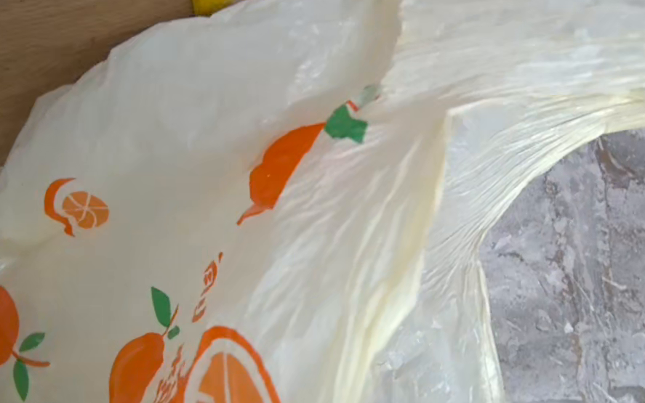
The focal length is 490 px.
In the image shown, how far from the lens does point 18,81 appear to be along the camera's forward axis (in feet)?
0.988

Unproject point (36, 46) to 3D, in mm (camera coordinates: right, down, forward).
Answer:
(-171, -84, 310)

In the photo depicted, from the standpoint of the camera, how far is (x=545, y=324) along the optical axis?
0.979 feet

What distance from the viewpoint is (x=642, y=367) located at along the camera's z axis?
0.966 ft

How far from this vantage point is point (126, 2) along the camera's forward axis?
327mm

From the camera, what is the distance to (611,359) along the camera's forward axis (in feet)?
0.965

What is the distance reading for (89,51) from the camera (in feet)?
1.025

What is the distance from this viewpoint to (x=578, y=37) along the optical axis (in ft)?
0.348

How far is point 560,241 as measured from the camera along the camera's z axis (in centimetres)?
32.1

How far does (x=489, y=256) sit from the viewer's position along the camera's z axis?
31.2cm
